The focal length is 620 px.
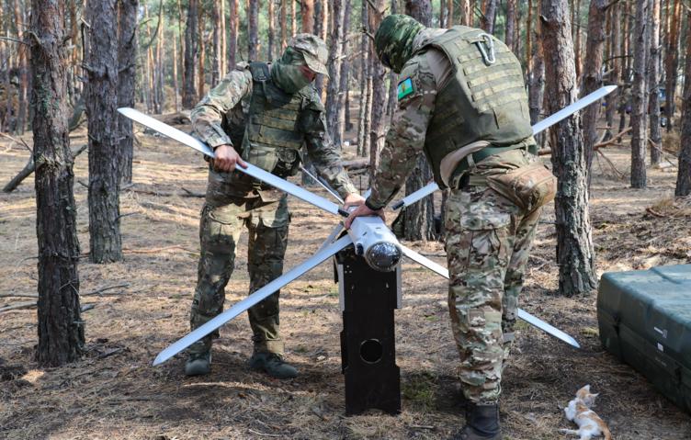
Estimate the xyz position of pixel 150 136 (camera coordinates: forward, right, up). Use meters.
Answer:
(20.61, -6.52, 2.79)

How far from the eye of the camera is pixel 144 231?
8609mm

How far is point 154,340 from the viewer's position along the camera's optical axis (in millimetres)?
4328

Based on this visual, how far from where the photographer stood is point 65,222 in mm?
3633

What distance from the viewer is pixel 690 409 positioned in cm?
295

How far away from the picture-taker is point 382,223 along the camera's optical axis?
294 centimetres

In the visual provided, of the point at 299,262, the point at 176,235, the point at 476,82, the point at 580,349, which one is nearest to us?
the point at 476,82

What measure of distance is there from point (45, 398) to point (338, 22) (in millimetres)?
10313

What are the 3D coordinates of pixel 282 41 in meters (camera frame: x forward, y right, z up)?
(22.98, -2.34, 6.63)

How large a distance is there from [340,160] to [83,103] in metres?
7.83

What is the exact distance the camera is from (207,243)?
3.60 metres

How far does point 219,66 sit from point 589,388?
66.0 ft

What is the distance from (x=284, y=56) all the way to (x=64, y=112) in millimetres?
1330

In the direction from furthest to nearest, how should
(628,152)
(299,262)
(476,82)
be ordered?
(628,152) > (299,262) > (476,82)

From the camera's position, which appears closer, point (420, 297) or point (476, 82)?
point (476, 82)

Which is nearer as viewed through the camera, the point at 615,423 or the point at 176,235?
the point at 615,423

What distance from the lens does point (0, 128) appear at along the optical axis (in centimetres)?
2644

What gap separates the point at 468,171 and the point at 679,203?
18.4 ft

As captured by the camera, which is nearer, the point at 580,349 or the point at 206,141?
the point at 206,141

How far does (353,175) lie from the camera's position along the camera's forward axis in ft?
45.6

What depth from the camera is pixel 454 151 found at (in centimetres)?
284

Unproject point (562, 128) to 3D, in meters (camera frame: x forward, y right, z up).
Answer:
(4.93, 1.74, 0.73)

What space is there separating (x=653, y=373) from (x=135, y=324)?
3546mm
